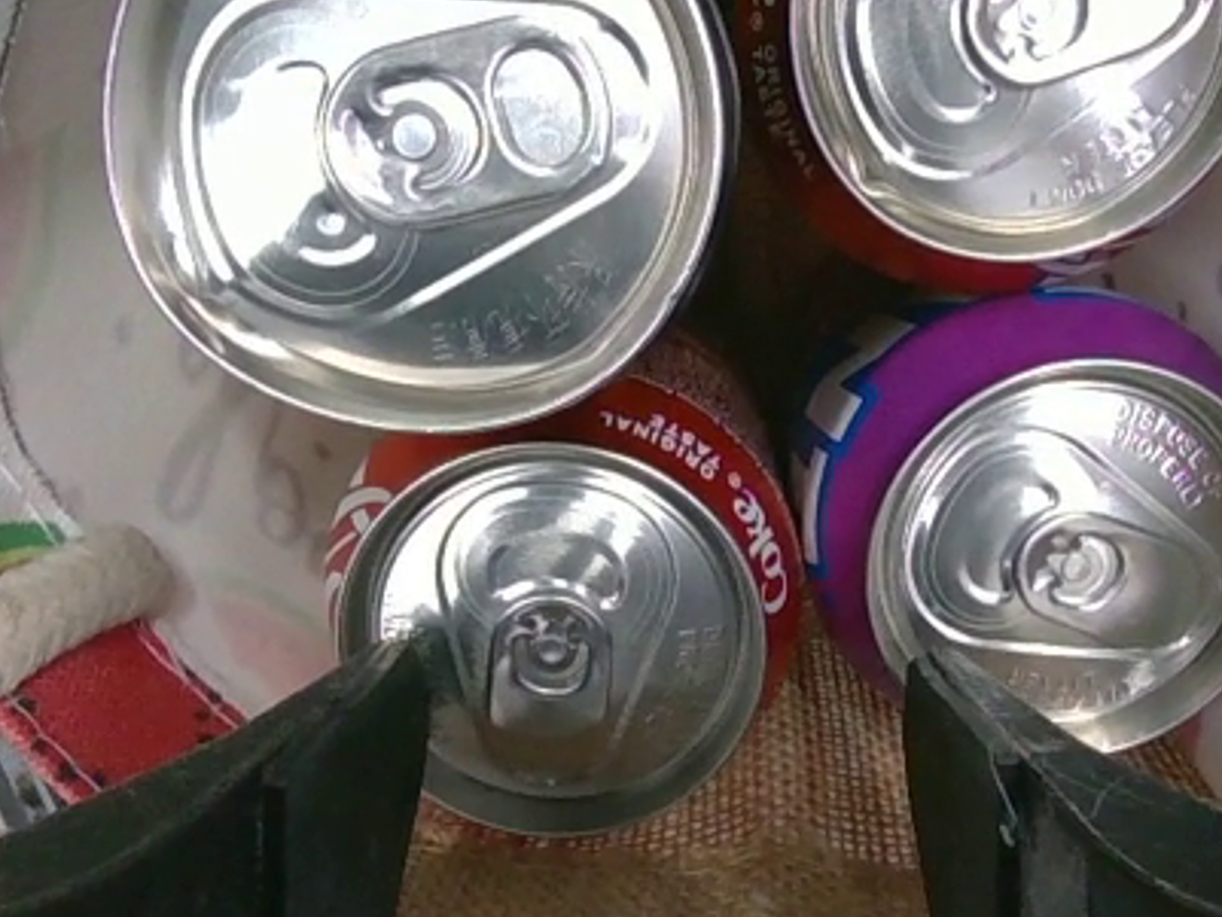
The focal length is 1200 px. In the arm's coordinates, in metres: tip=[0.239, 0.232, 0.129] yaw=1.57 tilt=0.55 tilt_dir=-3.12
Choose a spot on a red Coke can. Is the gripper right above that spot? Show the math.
Red Coke can: at (571, 629)
Where the gripper would land: (686, 656)
Gap right in the picture ≈ -0.014 m
Gap up in the picture ≈ 0.006 m
Picture right, in the arm's axes = (cos(yaw), sin(yaw)) = (cos(1.57), sin(1.57)) = (0.001, 1.000)
Picture up, in the arm's axes = (-sin(yaw), cos(yaw)) = (-1.000, 0.001)
Move = gap right · picture right + gap up · picture up = -0.014 · (0.001, 1.000) + 0.006 · (-1.000, 0.001) = (-0.006, -0.014) m
New position = tip + move = (0.239, 0.232) + (-0.006, -0.014) = (0.233, 0.218) m
Distance to move = √((-0.006)² + (-0.014)²) = 0.015 m
Lined up (within 0.02 m)? 0.015 < 0.02, so yes
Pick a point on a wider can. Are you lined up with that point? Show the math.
Wider can: at (422, 105)
Where the gripper would land: (686, 656)
Gap right in the picture ≈ -0.022 m
Gap up in the picture ≈ 0.065 m
Picture right, in the arm's axes = (cos(yaw), sin(yaw)) = (cos(1.57), sin(1.57)) = (0.001, 1.000)
Picture up, in the arm's axes = (-sin(yaw), cos(yaw)) = (-1.000, 0.001)
Move = gap right · picture right + gap up · picture up = -0.022 · (0.001, 1.000) + 0.065 · (-1.000, 0.001) = (-0.065, -0.022) m
New position = tip + move = (0.239, 0.232) + (-0.065, -0.022) = (0.174, 0.210) m
Distance to move = √((-0.065)² + (-0.022)²) = 0.069 m
Lined up (within 0.02 m)? 0.069 ≥ 0.02, so no
